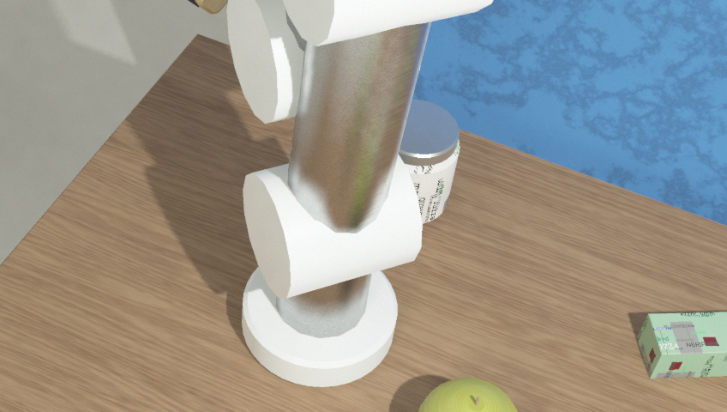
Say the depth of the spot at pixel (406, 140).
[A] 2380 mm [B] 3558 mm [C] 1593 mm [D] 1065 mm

[D]

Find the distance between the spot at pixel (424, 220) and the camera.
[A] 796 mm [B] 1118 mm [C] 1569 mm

[B]

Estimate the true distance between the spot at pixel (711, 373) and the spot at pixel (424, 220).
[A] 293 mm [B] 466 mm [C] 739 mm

[A]

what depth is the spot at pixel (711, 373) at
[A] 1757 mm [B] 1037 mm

[B]

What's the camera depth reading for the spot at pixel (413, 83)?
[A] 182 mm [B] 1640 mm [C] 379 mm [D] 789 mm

[D]

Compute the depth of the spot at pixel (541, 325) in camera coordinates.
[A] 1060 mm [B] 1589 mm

[A]

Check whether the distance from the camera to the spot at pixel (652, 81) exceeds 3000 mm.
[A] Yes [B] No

[B]

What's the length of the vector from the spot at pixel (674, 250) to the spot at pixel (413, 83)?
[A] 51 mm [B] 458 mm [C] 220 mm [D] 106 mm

[B]

